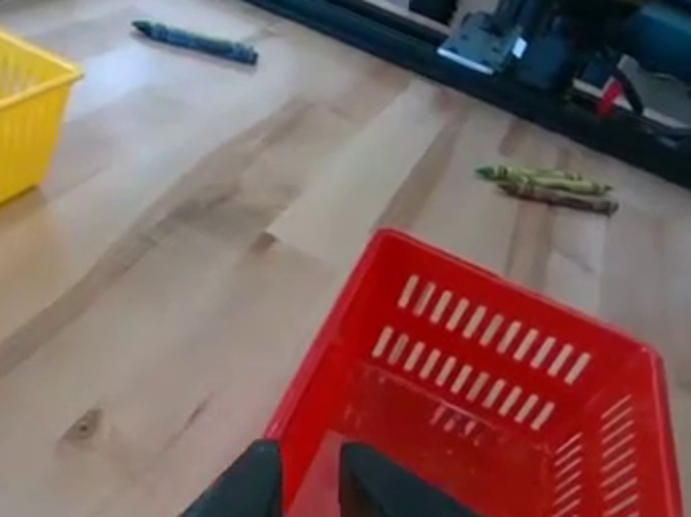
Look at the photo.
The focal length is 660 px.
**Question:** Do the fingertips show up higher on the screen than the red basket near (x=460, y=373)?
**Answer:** No.

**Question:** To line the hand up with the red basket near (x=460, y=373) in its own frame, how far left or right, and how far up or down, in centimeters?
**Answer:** Go 7.3 centimeters right and 4.1 centimeters down.

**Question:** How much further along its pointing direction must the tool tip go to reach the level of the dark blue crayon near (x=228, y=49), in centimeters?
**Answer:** Looks like 43.3 centimeters.

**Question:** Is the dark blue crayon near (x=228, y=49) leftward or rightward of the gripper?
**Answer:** The answer is left.

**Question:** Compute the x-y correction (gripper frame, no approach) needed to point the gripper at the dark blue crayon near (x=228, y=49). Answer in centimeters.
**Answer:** Shift 3.0 centimeters left and 10.5 centimeters up.

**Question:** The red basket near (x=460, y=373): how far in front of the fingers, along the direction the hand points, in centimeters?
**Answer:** 14.9 centimeters in the pointing direction.

